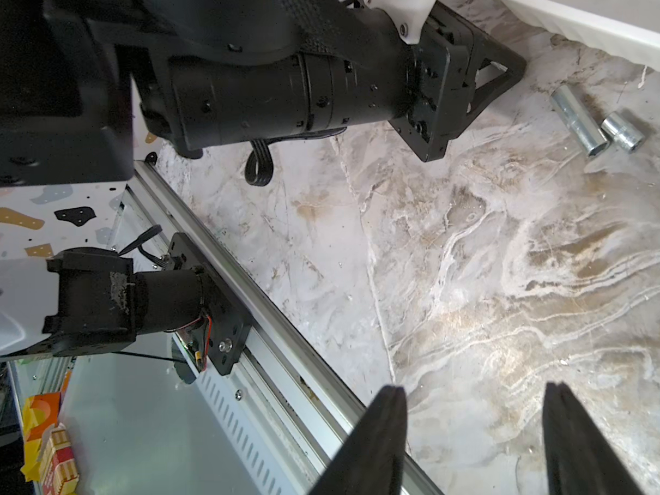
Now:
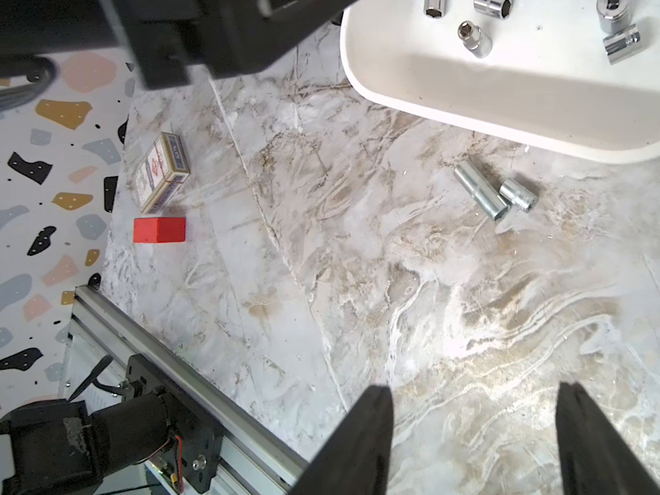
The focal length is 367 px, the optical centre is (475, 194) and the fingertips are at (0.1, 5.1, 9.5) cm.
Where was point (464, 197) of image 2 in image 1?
[555, 127]
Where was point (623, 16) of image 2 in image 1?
out of view
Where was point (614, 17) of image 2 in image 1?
out of view
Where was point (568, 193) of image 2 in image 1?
out of view
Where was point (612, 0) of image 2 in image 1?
out of view
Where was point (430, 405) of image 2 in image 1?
[474, 339]
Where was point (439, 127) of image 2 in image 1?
[539, 48]
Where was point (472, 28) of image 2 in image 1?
out of view
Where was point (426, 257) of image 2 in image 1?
[497, 186]
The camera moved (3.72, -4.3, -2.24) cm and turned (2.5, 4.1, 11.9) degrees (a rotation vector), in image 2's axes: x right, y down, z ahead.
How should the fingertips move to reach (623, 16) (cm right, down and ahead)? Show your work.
Match in image 1: out of view, so can't triangulate
Estimated depth ≈ 22.7 cm
Right of the camera ≈ 9.2 cm
Down from the camera ≈ -10.2 cm
Offset = (right, down, depth) − fingertips = (9.2, -10.2, 22.7) − (0.1, 5.1, 9.5) = (9.1, -15.3, 13.2) cm
Would closing now pinch that exact spot? no
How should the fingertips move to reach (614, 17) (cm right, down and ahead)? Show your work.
Match in image 1: out of view, so can't triangulate
Estimated depth ≈ 22.6 cm
Right of the camera ≈ 8.6 cm
Down from the camera ≈ -10.1 cm
Offset = (right, down, depth) − fingertips = (8.6, -10.1, 22.6) − (0.1, 5.1, 9.5) = (8.5, -15.2, 13.1) cm
Would closing now pinch that exact spot? no
